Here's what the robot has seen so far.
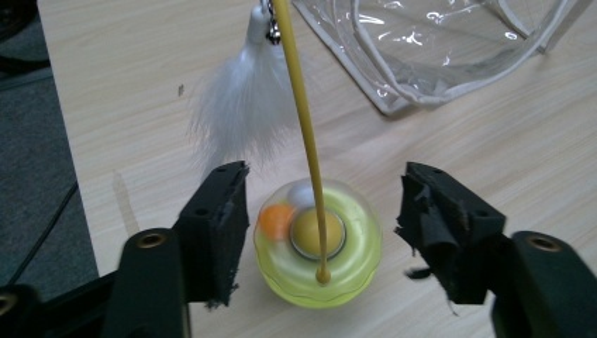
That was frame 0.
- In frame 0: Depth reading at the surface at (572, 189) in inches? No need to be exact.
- 12 in.
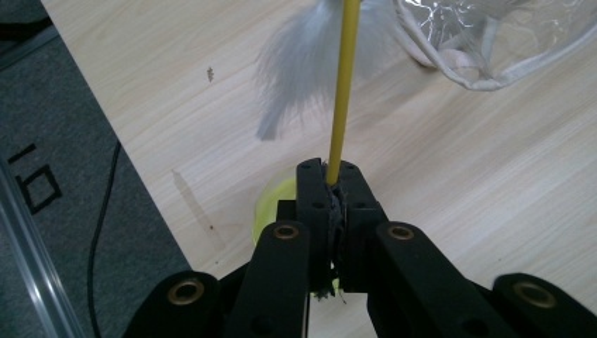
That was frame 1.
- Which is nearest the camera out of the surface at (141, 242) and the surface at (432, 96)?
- The surface at (432, 96).
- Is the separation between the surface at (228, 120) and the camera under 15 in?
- Yes.
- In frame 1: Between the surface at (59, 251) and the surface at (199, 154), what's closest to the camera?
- The surface at (199, 154).
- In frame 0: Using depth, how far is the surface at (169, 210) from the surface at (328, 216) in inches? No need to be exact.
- 6 in.
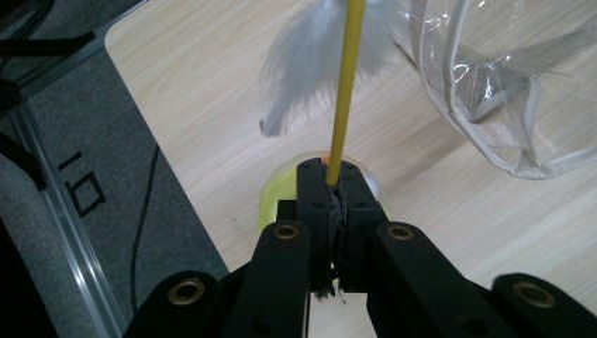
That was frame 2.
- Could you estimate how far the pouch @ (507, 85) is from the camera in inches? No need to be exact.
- 12 in.
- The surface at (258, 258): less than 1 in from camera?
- No.
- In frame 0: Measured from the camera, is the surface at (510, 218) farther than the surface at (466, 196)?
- Yes.
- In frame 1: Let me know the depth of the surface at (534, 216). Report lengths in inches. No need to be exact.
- 11 in.
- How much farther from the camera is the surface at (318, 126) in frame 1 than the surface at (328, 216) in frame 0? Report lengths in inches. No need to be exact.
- 4 in.
